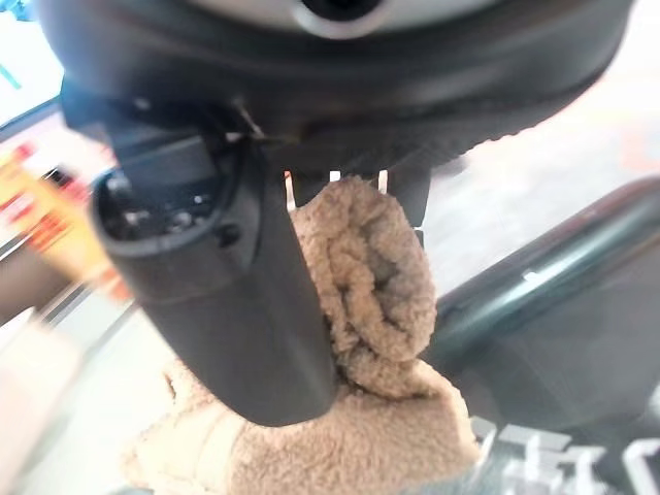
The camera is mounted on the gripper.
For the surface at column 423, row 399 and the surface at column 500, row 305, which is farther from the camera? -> surface at column 500, row 305
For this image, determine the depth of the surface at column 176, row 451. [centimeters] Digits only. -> 10.3
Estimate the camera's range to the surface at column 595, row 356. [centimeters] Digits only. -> 11.4
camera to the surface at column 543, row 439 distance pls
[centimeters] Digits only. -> 10.3
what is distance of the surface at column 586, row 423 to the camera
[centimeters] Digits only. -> 10.0
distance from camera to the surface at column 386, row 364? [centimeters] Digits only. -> 8.8
